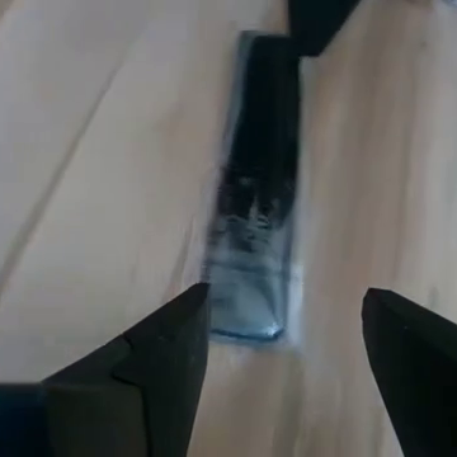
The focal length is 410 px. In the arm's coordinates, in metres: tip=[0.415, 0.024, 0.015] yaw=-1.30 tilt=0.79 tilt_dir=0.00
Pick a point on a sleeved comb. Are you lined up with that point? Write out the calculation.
Sleeved comb: pixel (258, 191)
Going straight down, the gripper lands at: (257, 319)
Gap right in the image ≈ 0.000 m
Gap up in the image ≈ 0.047 m
Image right, in the arm's axes = (cos(yaw), sin(yaw)) = (cos(-1.30), sin(-1.30)) = (0.267, -0.964)
Image up, in the arm's axes = (-sin(yaw), cos(yaw)) = (0.964, 0.267)
Move = gap right × image right + gap up × image up = 0.000 × (0.267, -0.964) + 0.047 × (0.964, 0.267) = (0.045, 0.013) m
Goal = tip + move = (0.415, 0.024) + (0.045, 0.013) = (0.460, 0.037) m
Length of the move = √(0.045² + 0.013²) = 0.047 m
Lined up (within 0.02 m)? 0.047 ≥ 0.02, so no
